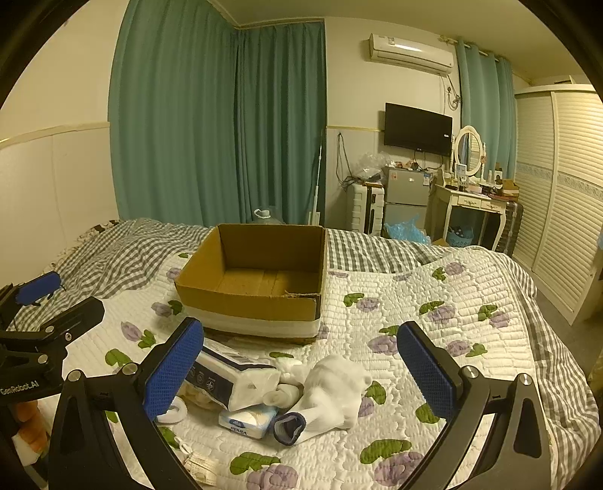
From the camera's point of view, is the surface at (347, 205) more than 20 feet away? (yes/no)

no

whether the surface at (243, 264) is farther from the viewer than the surface at (429, 219)
(yes/no)

no

Is the separation between the surface at (428, 177) and the camera under 10 feet? (yes/no)

yes

How far is it from the surface at (243, 264) over to the surface at (428, 177) in feet?

6.0 feet

Please tell me the depth of the surface at (386, 134) as seen from the camera. [feet]

6.1 feet

distance camera the surface at (197, 373)
[feet]

0.7 feet

How far away does the surface at (204, 81) sit from the point where this was shot in feet?

4.4 feet

